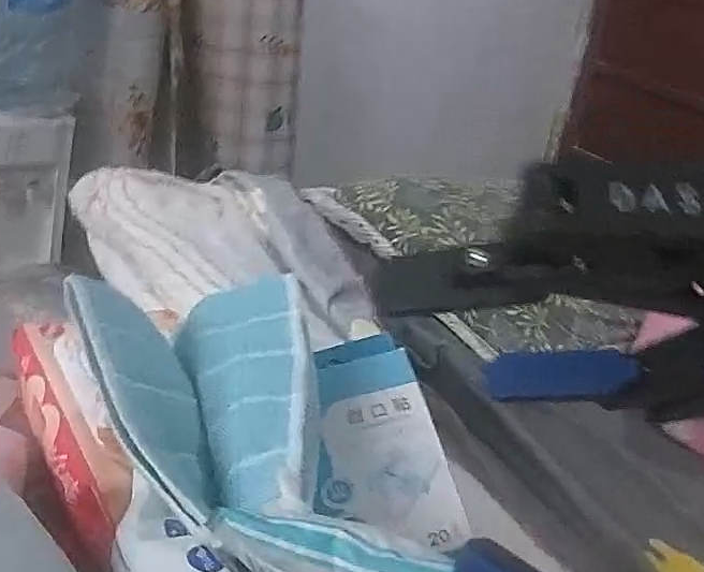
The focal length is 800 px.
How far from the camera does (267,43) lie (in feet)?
6.205

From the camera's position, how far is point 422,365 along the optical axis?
0.508 m

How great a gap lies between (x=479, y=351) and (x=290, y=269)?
14.7cm

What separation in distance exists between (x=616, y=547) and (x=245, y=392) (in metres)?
0.218

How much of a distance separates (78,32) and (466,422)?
1504 millimetres

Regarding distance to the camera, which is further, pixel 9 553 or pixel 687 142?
pixel 687 142

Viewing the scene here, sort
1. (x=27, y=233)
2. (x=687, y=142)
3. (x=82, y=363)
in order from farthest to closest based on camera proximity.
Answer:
(x=687, y=142)
(x=27, y=233)
(x=82, y=363)

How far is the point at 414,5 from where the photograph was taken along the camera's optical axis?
231.4 cm

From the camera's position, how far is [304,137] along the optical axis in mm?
2253

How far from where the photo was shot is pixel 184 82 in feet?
6.216

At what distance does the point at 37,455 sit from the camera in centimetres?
41.2

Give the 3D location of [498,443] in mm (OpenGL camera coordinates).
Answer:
(85, -88, -452)

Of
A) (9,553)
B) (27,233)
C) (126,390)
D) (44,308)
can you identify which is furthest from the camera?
(27,233)

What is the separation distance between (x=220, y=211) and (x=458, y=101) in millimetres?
2079

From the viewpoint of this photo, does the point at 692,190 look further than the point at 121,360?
No

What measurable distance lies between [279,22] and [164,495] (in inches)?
69.31

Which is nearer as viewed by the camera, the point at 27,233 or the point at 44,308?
the point at 44,308

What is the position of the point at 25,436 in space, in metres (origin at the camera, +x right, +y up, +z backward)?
(-0.186, -0.085, -0.431)

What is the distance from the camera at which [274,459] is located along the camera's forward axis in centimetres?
30.5

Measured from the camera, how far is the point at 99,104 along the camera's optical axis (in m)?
1.754

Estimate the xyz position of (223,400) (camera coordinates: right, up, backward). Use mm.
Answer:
(-56, -50, -347)

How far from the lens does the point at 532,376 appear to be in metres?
0.295

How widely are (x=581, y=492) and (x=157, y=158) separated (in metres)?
1.631
